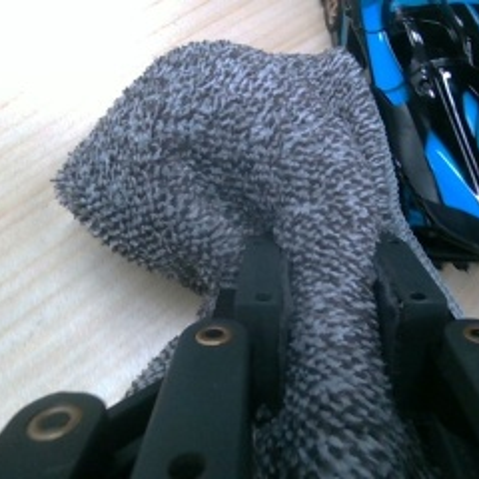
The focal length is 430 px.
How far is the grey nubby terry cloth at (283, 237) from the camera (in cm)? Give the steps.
Real size ≈ 8.0 cm
Endpoints: (157, 61), (388, 384)
Size in pixels = √((388 − 157)² + (384 − 61)²) = 397 px
Distance from the camera = focal length × real size / size in pixels = 430 × 8.0 / 397 = 8.7 cm
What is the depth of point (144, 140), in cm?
8.9
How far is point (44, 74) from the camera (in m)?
0.148
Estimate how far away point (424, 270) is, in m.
0.078
